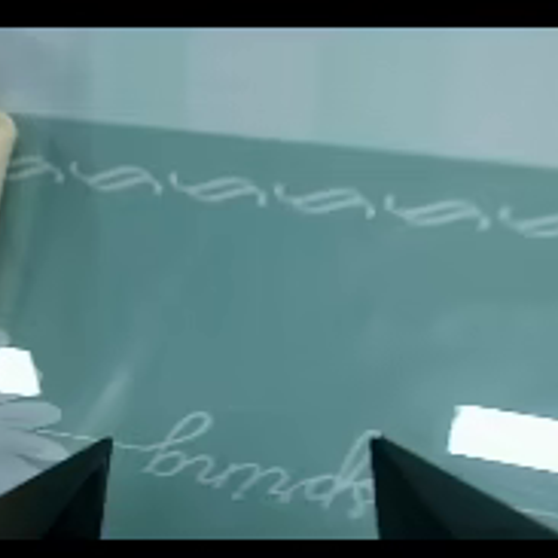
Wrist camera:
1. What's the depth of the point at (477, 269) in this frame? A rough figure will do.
I'd estimate 242mm.
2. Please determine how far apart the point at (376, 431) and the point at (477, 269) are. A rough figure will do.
~73mm
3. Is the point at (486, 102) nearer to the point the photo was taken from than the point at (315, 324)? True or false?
True
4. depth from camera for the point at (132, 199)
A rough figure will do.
Estimated at 250mm.
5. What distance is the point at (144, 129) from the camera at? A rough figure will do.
Looks like 240mm.
